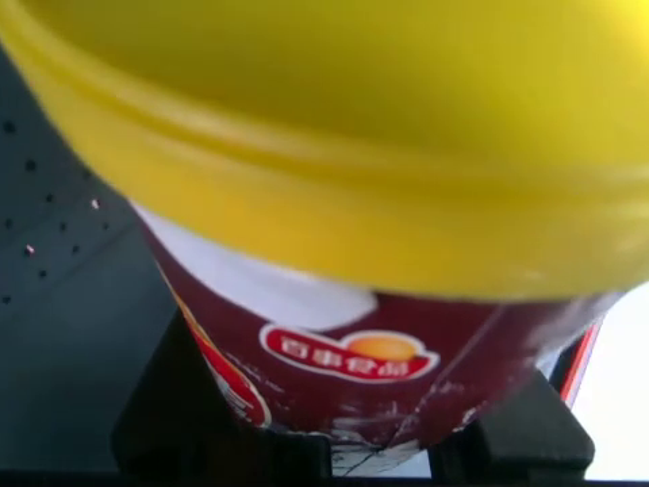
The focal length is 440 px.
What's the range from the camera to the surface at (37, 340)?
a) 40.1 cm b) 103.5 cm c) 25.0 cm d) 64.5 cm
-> c
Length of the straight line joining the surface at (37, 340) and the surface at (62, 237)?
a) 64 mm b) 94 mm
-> a
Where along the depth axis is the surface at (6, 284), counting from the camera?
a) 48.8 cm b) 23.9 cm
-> b
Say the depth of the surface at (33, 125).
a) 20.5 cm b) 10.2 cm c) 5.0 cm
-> a
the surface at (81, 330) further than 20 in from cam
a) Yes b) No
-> b
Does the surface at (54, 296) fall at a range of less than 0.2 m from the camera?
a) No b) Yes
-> a
